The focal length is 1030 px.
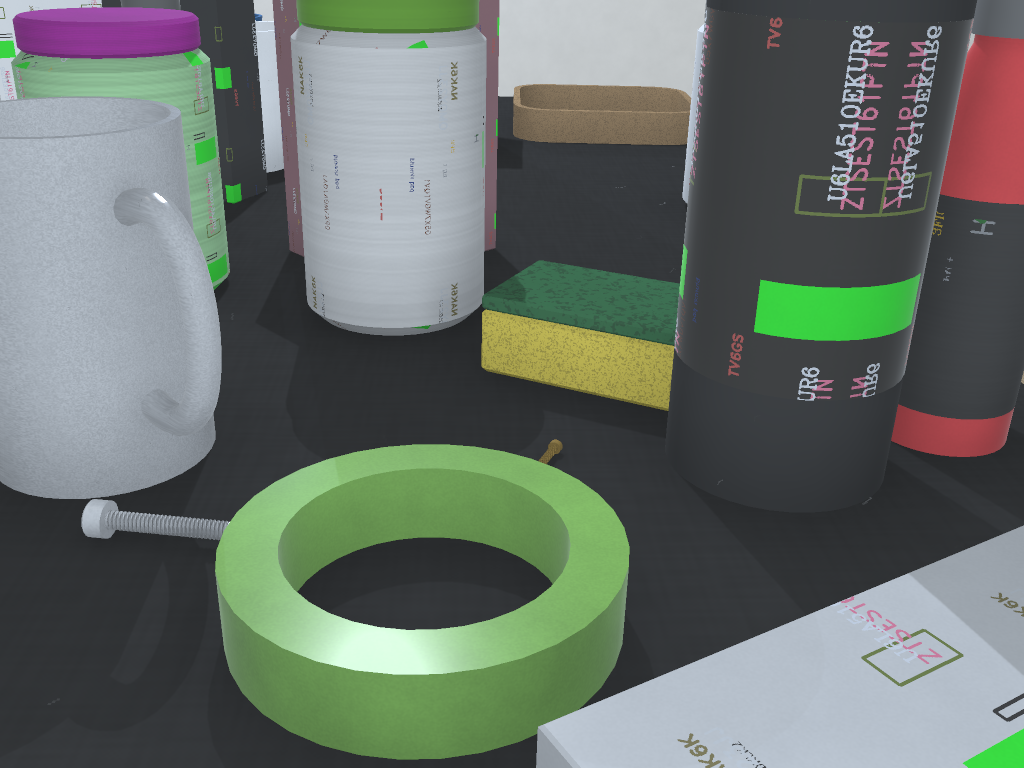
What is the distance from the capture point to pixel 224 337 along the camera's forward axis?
45.9cm

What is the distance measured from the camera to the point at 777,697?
0.199 metres

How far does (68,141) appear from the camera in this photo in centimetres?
28.8

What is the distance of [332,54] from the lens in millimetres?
414

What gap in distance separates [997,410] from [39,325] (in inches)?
12.55

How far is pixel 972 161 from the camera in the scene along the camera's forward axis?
1.089 feet

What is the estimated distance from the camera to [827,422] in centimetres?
32.0

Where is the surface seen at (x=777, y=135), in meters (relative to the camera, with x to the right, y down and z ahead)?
(0.074, -0.070, 0.289)

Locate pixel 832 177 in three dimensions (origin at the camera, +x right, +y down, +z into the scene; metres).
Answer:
(0.090, -0.058, 0.288)

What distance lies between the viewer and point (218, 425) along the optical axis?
14.97 inches

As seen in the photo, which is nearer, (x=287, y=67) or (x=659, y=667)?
(x=659, y=667)

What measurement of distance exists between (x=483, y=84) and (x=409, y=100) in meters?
0.043

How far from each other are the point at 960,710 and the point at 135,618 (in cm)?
20.2

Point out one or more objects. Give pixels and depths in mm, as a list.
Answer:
- tray (601, 121): 867 mm

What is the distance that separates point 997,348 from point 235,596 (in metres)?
0.264

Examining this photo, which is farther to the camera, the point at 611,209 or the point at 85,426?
the point at 611,209

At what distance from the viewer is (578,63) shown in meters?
2.938

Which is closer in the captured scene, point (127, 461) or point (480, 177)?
point (127, 461)
